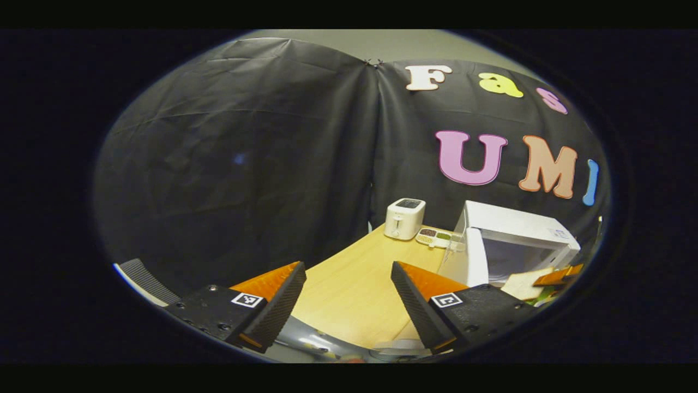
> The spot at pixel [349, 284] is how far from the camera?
392 millimetres
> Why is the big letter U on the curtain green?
It isn't green; it's pinkish purple.
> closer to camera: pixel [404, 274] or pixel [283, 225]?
pixel [404, 274]
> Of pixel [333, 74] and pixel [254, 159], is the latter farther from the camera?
no
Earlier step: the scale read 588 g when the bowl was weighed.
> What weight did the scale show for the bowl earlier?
The scale showed 588 g for the bowl.
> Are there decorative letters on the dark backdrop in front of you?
Yes, colourful letters are fixed to it.
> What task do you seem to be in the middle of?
Possibly using the microwave-like appliance
